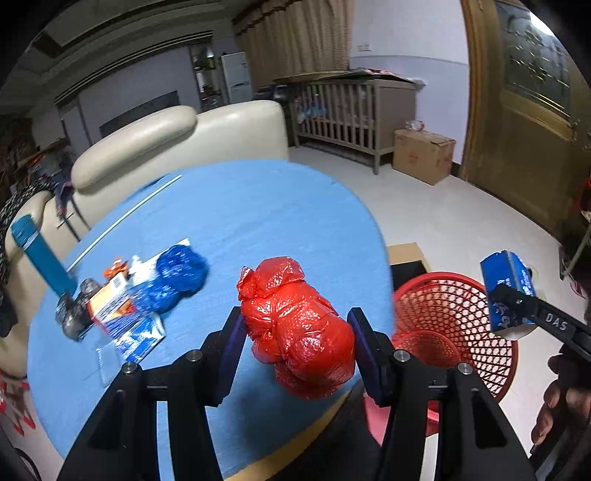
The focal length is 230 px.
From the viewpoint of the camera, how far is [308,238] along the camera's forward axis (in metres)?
0.34

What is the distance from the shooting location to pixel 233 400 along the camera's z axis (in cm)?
18.2

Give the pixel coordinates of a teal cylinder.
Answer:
[41,255]

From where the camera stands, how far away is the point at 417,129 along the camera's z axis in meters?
1.63

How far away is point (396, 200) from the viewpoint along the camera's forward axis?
150.1 cm

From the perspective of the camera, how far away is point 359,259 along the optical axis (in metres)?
0.30

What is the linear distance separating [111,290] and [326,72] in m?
2.23

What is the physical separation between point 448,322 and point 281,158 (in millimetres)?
890

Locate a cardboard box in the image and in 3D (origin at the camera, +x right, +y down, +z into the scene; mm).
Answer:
[421, 155], at (1042, -812, 1534)

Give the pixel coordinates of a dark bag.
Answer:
(74,315)

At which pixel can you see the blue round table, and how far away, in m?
[259,222], 0.392 m

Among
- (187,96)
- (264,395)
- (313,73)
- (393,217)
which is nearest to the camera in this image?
(264,395)

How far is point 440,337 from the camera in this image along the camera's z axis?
362mm

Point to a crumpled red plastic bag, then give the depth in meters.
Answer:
[296,326], 0.095 meters

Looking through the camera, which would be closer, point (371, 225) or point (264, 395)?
point (264, 395)

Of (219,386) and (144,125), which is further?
(144,125)

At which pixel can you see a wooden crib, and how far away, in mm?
[351,111], 1634 mm

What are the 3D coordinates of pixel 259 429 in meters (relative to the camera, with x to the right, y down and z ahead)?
(-0.032, 0.158, 0.159)

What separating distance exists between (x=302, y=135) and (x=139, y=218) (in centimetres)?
232.6

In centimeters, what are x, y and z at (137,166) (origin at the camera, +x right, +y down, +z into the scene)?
(-54.9, -30.8, 60.9)

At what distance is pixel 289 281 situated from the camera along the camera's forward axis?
0.12 m

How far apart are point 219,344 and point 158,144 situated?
2.608 feet

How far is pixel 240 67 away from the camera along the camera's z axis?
10.486 feet
